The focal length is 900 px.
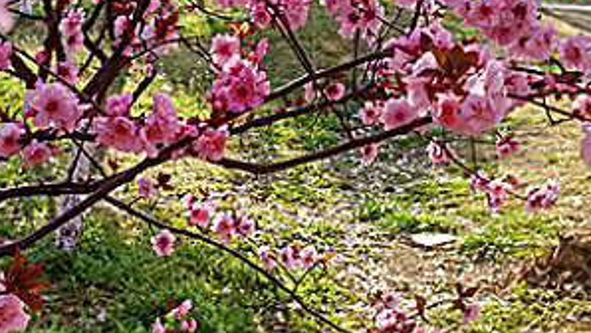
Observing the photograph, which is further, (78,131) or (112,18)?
(112,18)

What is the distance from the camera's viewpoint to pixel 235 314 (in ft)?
15.9

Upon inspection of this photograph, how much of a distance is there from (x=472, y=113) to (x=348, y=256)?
430 centimetres

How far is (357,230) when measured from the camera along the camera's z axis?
21.2 feet

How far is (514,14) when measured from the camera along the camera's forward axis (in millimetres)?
2127

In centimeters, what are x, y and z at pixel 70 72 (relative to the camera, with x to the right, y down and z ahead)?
(-90, -38, 358)

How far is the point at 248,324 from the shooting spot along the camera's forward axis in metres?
4.80

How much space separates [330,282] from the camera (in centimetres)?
551

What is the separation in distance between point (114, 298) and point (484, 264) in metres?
2.45

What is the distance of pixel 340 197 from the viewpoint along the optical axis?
7.15m

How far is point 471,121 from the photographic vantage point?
5.75 feet

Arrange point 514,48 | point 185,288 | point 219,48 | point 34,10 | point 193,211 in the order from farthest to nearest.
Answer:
point 34,10
point 185,288
point 193,211
point 219,48
point 514,48

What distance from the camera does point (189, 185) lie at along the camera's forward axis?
6.85 m

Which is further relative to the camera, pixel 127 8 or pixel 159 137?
pixel 127 8

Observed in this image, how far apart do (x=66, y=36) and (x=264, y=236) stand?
224 centimetres

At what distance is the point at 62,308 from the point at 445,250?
2.65 meters

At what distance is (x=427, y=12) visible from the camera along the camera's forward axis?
2.92 m

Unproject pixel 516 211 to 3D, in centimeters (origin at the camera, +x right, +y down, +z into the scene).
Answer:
(167, 33, 683)

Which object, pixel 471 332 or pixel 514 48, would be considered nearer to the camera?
pixel 514 48

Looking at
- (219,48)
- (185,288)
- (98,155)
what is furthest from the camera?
(98,155)

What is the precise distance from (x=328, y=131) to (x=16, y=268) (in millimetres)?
7064

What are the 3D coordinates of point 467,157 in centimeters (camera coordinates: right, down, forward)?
(149, -8, 784)

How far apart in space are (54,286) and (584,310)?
2.97 m
